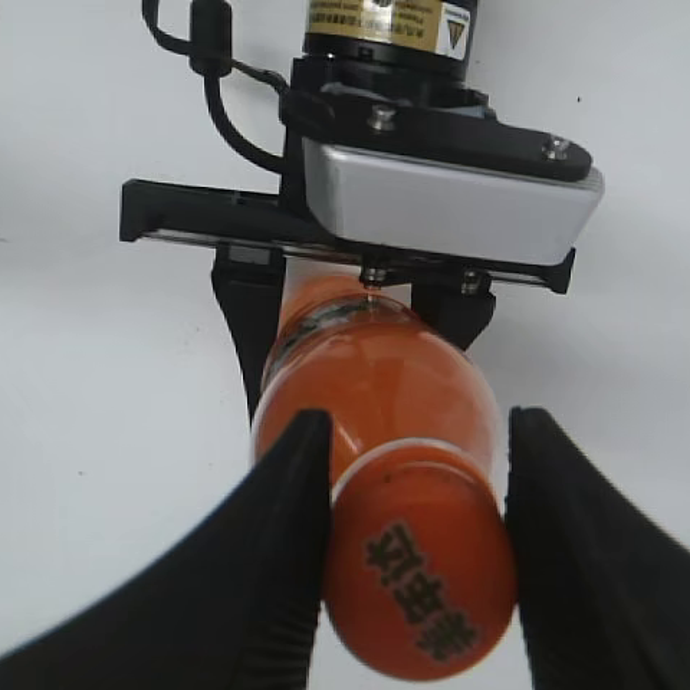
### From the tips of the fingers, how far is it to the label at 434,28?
~155 millimetres

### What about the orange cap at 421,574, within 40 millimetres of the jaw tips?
Yes

